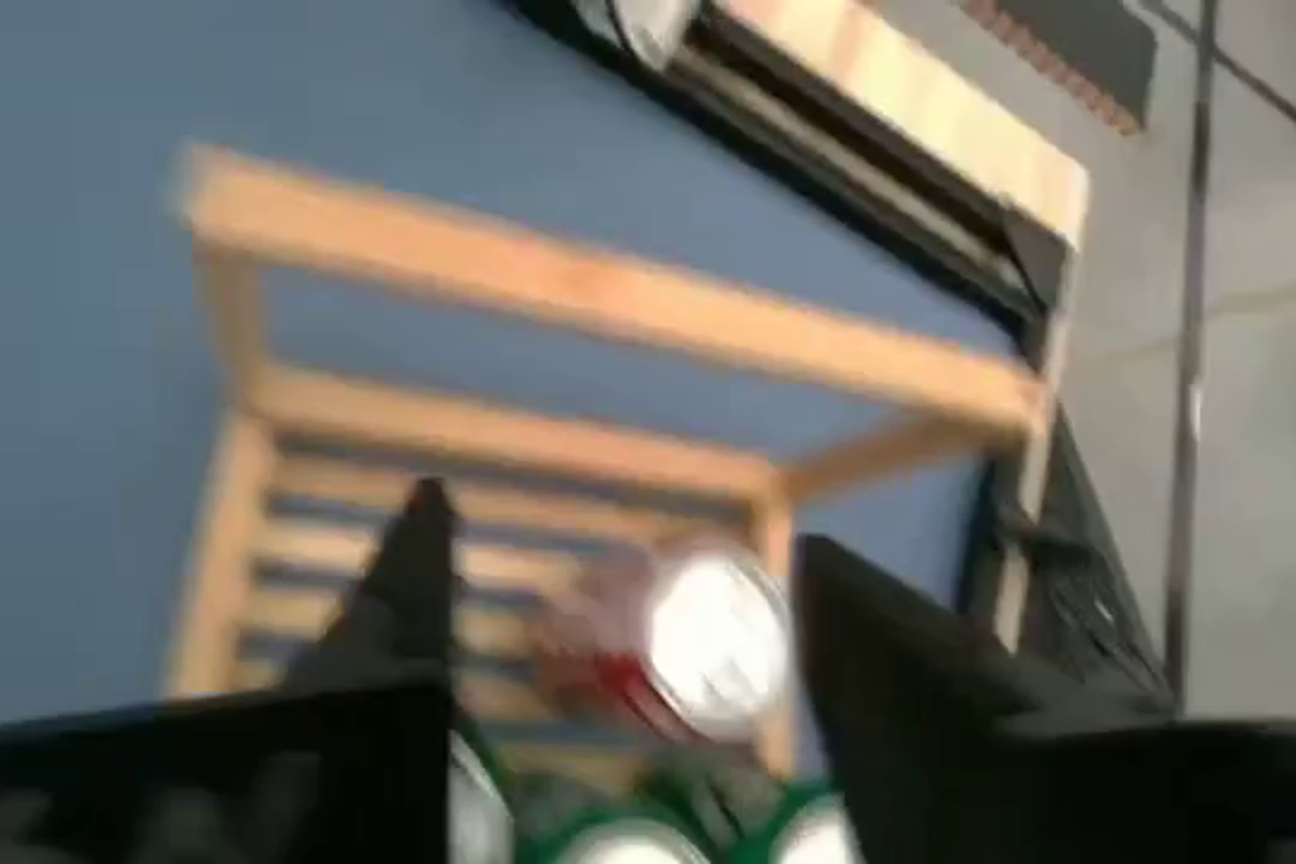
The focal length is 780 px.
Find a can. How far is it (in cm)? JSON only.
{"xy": [666, 627], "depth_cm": 22.9}
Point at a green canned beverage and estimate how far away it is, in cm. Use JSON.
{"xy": [579, 826], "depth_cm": 21.0}
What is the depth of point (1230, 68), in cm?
240.0
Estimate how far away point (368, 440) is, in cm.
32.0
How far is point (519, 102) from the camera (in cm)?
39.9
